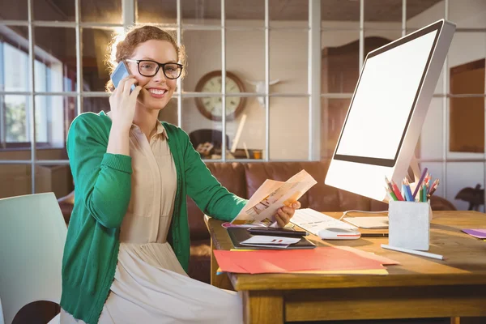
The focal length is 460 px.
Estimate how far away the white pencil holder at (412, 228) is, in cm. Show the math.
Endpoints: (410, 201), (410, 249)
Real span ≈ 10.9 cm
Span in pixels = 249 − 201 = 48 px
Distance = focal length × real span / span in pixels = 460 × 10.9 / 48 = 104.5 cm
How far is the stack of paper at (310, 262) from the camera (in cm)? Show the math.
Endpoints: (215, 260), (379, 261)
Real span ≈ 32.9 cm
Span in pixels = √((379 − 215)² + (261 − 260)²) = 164 px
Distance = focal length × real span / span in pixels = 460 × 32.9 / 164 = 92.3 cm
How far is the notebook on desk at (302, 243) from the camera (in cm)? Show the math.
Endpoints: (230, 240), (314, 243)
Real span ≈ 20.7 cm
Span in pixels = √((314 − 230)² + (243 − 240)²) = 84 px
Distance = focal length × real span / span in pixels = 460 × 20.7 / 84 = 113.4 cm
